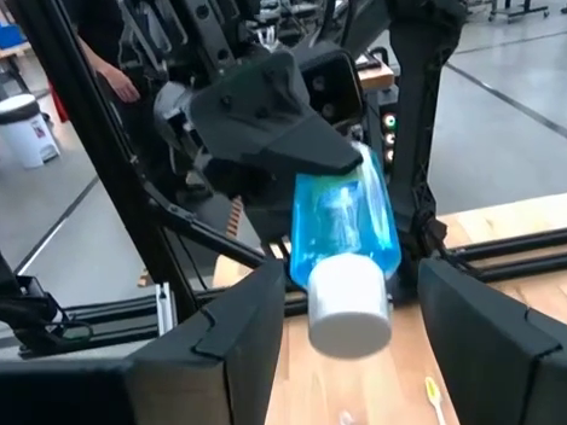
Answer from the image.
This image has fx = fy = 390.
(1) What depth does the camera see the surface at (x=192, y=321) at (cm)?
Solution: 7.1 centimeters
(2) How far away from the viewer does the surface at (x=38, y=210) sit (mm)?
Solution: 3259 millimeters
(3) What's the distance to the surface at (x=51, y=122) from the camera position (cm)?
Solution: 424.1 centimeters
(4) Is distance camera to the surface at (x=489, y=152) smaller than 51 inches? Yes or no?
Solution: no
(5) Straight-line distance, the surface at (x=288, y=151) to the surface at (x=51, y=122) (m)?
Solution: 4.814 meters
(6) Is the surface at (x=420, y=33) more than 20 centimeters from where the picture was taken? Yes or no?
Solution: yes
